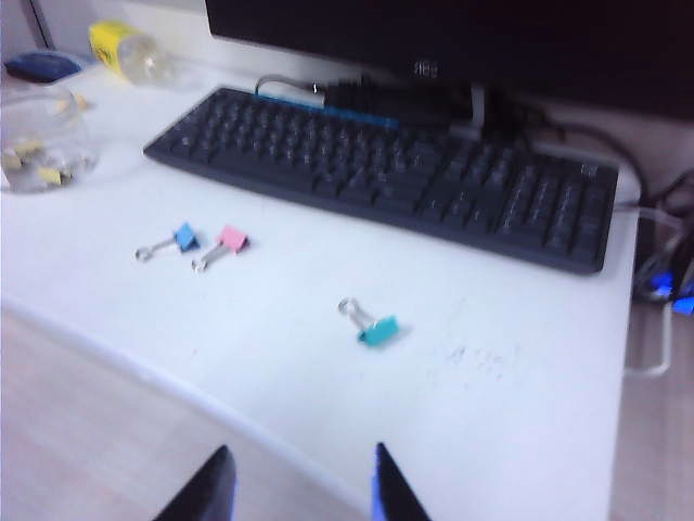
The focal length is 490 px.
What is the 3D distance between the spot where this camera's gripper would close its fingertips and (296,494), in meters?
0.244

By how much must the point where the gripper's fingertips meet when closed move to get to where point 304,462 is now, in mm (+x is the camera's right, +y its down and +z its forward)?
(-18, 76, 178)

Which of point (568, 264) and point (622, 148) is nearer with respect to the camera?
point (568, 264)

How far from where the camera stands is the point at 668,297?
40.1cm

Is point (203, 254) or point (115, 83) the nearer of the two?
point (203, 254)

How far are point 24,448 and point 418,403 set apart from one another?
0.268 meters

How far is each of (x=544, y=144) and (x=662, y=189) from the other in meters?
0.123

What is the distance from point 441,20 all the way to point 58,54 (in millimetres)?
699

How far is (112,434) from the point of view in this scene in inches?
13.49

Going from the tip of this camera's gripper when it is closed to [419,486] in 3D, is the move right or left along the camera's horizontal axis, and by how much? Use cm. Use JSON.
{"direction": "right", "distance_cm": 4.4}

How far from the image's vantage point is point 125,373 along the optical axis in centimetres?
38.1

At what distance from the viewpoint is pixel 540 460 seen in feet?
0.893

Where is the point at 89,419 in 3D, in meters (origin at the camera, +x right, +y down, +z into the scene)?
(-0.187, 0.114, 0.351)

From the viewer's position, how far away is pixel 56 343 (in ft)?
1.323

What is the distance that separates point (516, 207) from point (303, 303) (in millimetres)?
197

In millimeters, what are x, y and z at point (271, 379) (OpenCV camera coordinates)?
(-52, 76, 312)

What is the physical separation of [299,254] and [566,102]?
27.3 cm

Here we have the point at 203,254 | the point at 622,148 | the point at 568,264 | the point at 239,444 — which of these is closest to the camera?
the point at 239,444

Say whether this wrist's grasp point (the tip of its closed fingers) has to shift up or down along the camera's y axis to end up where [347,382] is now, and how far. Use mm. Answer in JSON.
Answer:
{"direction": "down", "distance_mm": 41}

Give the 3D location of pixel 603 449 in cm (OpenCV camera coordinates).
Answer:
(14.0, 10.7, 27.7)

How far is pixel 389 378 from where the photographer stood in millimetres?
312

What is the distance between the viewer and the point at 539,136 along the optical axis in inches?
21.56

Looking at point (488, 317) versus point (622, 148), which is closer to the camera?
point (488, 317)

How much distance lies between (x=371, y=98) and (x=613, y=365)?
37.9cm

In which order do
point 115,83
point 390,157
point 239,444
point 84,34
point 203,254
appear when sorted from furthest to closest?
point 84,34 > point 115,83 > point 390,157 > point 203,254 > point 239,444

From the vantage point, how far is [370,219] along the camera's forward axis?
1.419 ft

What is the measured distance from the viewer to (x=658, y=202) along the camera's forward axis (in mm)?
461
